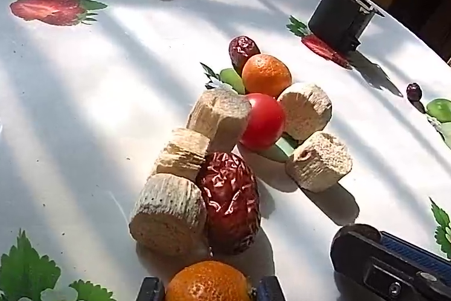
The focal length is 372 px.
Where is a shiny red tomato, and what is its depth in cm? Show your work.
Position in the image: (262, 121)
Endpoints: (258, 152), (269, 94)
Apparent size = sqrt((269 - 258)**2 + (152 - 94)**2) = 59 px
Actual size ~ 3.2 cm
Depth = focal length * actual size / apparent size = 372 * 3.2 / 59 = 20.2 cm
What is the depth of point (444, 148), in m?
0.32
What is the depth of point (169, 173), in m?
0.15
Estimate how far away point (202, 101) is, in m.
0.17
